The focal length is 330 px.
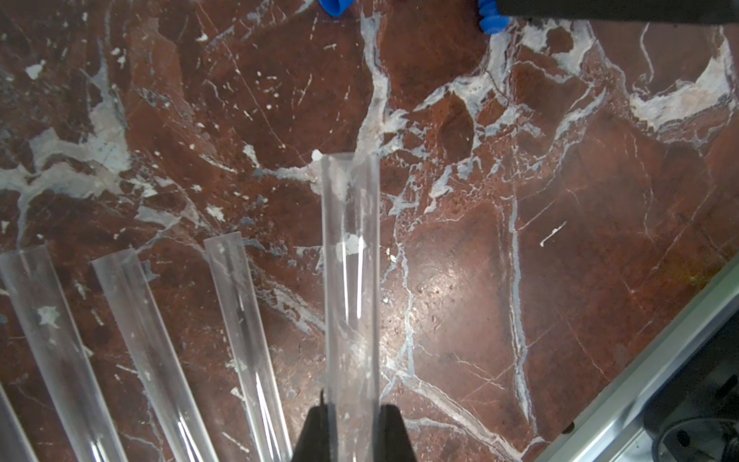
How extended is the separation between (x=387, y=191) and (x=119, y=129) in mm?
119

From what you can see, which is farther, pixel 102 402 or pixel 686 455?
pixel 686 455

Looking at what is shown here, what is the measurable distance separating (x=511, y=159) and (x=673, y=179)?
0.10m

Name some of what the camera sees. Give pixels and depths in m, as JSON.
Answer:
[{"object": "red-brown marble counter", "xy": [547, 175], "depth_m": 0.170}]

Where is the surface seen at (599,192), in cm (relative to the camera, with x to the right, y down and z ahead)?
(11.9, -1.8, 17.6)

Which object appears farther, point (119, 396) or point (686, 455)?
point (686, 455)

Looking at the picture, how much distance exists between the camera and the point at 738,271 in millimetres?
194

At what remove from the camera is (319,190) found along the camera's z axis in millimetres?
151

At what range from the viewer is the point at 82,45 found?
0.429 feet

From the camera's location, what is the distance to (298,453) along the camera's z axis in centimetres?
7.3

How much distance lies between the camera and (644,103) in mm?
177

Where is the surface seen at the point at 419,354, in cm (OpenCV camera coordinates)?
(2.5, 5.8, 16.5)

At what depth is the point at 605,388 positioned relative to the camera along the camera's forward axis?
0.18 metres

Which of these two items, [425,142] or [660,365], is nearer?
[425,142]

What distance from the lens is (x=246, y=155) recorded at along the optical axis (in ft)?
0.47

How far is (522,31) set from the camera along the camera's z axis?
0.16 metres

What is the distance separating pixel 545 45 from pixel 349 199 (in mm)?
119

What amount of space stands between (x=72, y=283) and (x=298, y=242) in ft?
0.32
